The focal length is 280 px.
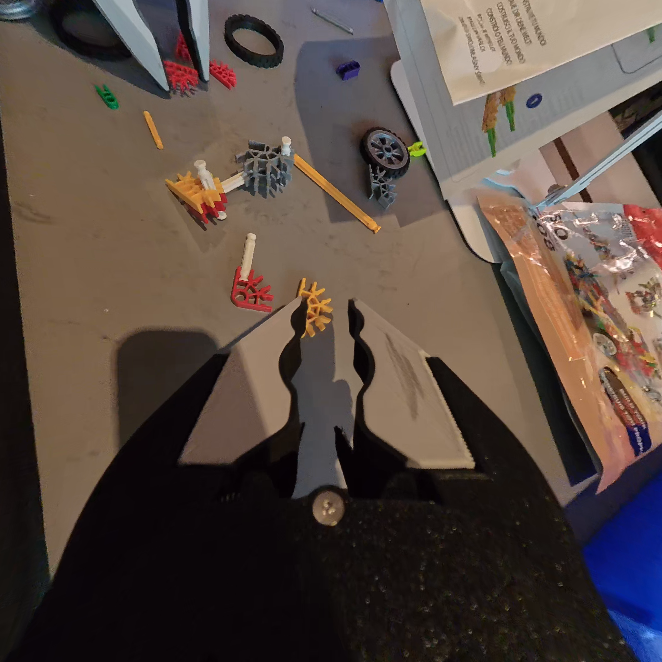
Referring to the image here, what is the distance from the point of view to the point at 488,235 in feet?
0.81

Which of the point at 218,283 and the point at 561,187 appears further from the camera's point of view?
the point at 561,187

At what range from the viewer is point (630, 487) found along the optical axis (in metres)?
0.23

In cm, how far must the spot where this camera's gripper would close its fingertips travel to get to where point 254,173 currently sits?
9.6

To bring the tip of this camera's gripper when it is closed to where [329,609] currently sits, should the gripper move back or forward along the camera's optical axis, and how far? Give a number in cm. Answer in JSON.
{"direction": "back", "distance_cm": 11.2}

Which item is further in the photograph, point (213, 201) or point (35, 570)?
point (213, 201)

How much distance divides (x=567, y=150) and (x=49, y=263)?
0.52m

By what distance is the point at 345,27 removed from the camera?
263 mm

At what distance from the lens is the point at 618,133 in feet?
1.33

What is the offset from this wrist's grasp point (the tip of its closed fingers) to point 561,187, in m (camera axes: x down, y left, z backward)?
(-0.118, -0.213, -0.104)

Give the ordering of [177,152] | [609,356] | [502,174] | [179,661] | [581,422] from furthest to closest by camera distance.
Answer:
1. [502,174]
2. [609,356]
3. [581,422]
4. [177,152]
5. [179,661]

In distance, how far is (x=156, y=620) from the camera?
39 mm

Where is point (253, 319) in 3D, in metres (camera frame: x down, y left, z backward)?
(-0.007, 0.047, -0.167)

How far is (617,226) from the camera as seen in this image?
1.061ft

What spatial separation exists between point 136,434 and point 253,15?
0.33 m

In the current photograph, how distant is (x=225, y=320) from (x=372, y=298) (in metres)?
0.10

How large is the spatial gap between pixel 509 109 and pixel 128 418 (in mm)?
260

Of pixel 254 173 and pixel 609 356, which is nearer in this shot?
pixel 254 173

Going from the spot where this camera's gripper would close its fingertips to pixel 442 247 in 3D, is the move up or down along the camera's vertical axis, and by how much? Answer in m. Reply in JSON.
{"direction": "up", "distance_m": 0.056}

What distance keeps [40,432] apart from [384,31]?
0.43m

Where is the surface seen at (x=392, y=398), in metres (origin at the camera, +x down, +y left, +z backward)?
(0.019, -0.018, -0.080)

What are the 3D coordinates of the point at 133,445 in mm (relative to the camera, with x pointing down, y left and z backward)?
(27, 47, -66)

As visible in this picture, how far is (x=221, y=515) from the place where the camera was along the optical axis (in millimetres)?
50

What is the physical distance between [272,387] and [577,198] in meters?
0.43

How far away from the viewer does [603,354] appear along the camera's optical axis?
0.24 metres

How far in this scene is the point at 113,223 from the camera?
0.15m

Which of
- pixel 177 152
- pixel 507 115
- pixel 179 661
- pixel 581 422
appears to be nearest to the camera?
pixel 179 661
